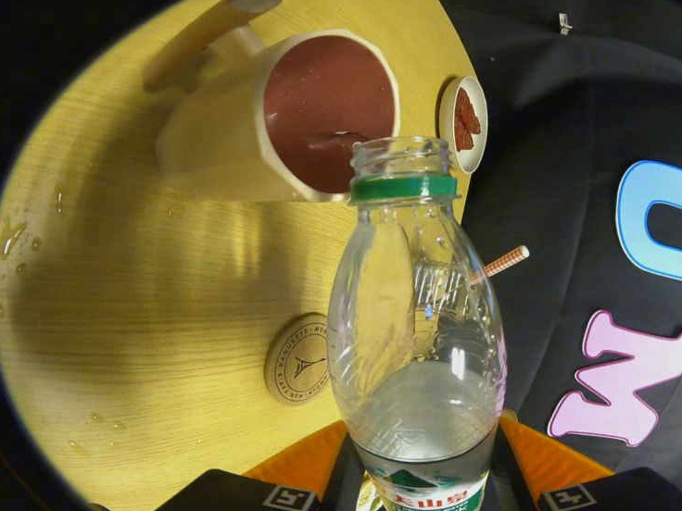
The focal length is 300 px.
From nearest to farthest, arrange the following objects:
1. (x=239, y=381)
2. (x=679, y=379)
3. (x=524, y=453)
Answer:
(x=524, y=453)
(x=239, y=381)
(x=679, y=379)

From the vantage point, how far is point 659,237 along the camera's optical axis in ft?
1.188

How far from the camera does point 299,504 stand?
5.9cm

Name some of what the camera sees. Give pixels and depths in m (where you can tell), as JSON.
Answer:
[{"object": "small white dish", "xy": [464, 122], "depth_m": 0.474}, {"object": "round wooden coaster", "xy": [297, 358], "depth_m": 0.270}, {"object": "clear plastic bottle", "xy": [416, 319]}, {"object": "checked straw", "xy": [503, 263]}, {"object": "cream mug", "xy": [277, 121]}, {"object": "wooden table", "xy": [138, 274]}]

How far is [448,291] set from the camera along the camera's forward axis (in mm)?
81

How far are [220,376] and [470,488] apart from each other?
0.197m

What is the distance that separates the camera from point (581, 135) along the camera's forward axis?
0.493 metres

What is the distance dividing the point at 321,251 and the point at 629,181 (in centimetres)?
65.1

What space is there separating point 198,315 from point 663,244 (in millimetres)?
762

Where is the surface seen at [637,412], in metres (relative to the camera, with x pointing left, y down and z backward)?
(-0.598, 0.372, -0.316)

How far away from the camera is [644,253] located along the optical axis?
38.1 centimetres

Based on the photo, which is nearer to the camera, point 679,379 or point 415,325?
point 415,325

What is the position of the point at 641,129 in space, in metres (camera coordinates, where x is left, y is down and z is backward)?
(-0.657, -0.408, -0.394)

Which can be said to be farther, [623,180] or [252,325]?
[623,180]

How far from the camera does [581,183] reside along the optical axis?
1.591ft

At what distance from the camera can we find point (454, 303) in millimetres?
80

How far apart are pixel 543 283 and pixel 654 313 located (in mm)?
266

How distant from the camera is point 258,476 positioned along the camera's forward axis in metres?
0.080
